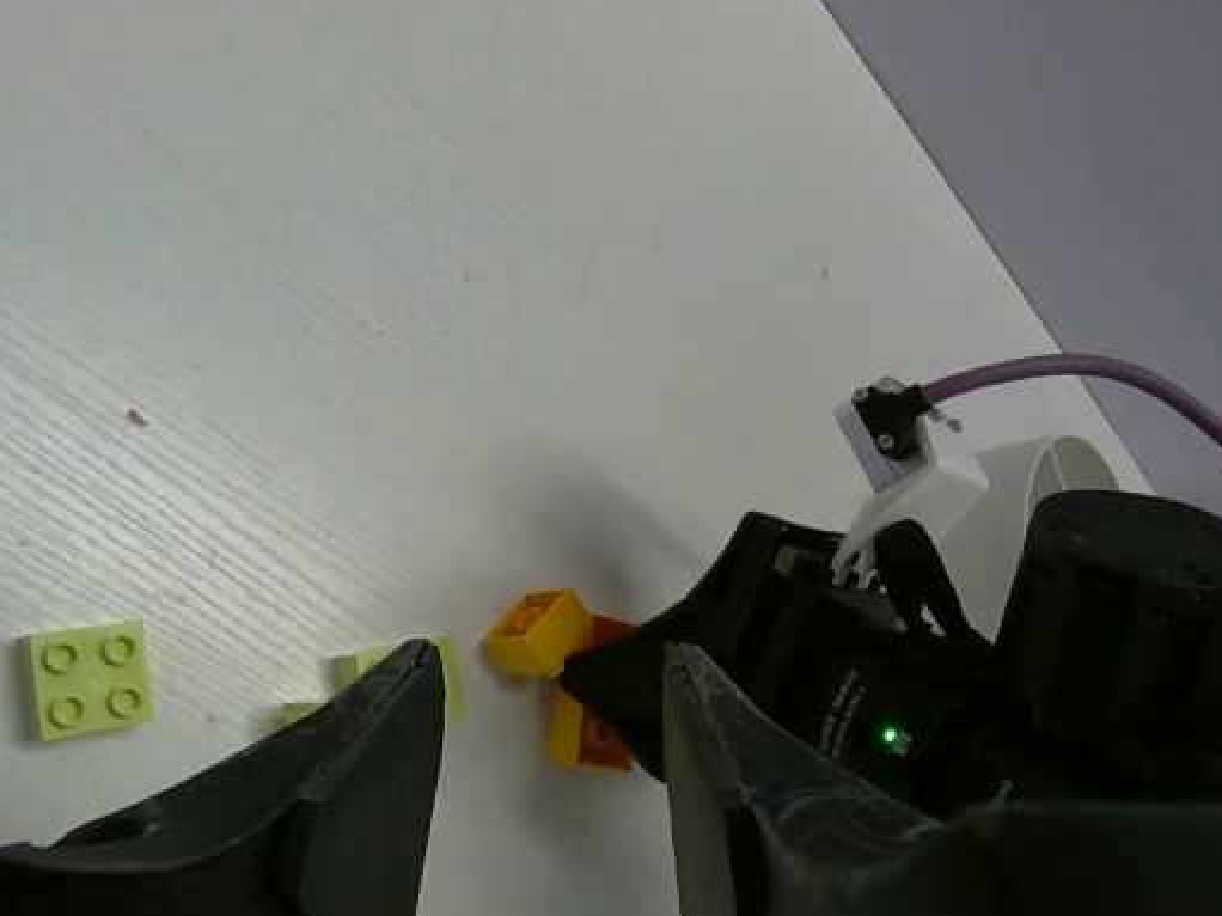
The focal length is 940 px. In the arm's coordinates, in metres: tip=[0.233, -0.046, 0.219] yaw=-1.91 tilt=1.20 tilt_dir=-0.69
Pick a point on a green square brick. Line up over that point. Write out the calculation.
Green square brick: pixel (89, 675)
Where the gripper would land: (153, 699)
Offset right in the image ≈ -0.024 m
Offset up in the image ≈ 0.005 m
Image right, in the arm's axes = (cos(yaw), sin(yaw)) = (cos(-1.91), sin(-1.91)) = (-0.333, -0.943)
Image up, in the arm's axes = (-sin(yaw), cos(yaw)) = (0.943, -0.333)
Move = offset right · image right + offset up · image up = -0.024 · (-0.333, -0.943) + 0.005 · (0.943, -0.333) = (0.013, 0.021) m
Goal = tip + move = (0.233, -0.046) + (0.013, 0.021) = (0.246, -0.025) m
Length of the move = √(0.013² + 0.021²) = 0.025 m
Lined up already (within 0.02 m)? 0.025 ≥ 0.02, so no
